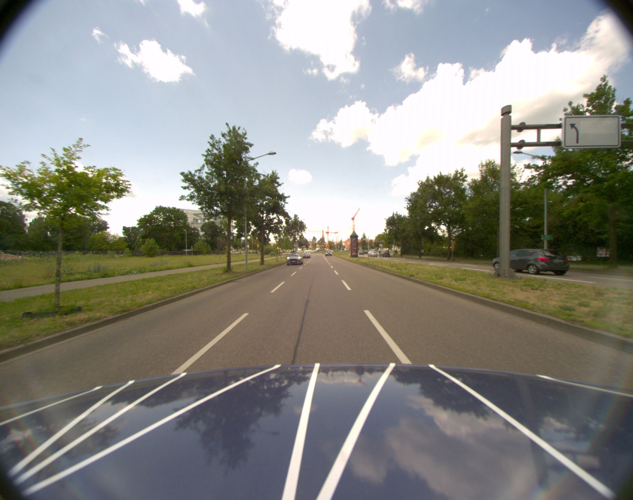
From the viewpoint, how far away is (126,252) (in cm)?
6064

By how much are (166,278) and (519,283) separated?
58.9 feet

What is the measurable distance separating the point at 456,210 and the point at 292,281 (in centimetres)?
2789

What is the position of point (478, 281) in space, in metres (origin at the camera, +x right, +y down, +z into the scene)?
(6.75, 1.24, 9.34)

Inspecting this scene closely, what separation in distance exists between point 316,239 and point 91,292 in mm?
71466

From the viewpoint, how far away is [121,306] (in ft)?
22.2

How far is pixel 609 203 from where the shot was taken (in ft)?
49.0

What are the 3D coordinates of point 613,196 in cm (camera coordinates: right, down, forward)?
(1914, -360, 1436)

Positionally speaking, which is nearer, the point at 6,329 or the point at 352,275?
the point at 6,329

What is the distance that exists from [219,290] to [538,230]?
34.9m

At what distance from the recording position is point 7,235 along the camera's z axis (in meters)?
55.9

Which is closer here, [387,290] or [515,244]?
[387,290]

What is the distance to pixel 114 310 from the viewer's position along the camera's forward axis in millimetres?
6237

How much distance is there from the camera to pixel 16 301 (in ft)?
26.0

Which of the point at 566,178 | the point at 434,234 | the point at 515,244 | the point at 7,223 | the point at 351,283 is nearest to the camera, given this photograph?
the point at 351,283

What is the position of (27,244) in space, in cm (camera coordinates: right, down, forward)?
(-7619, -194, 5834)

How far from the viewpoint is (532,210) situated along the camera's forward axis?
22387mm

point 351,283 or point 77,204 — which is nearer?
point 77,204

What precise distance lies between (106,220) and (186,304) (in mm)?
3296

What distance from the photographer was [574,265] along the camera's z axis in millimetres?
11815

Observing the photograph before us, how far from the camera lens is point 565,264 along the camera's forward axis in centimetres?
1190

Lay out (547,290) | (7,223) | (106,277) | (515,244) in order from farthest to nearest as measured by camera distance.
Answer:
1. (7,223)
2. (515,244)
3. (106,277)
4. (547,290)

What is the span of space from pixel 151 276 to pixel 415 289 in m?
16.3
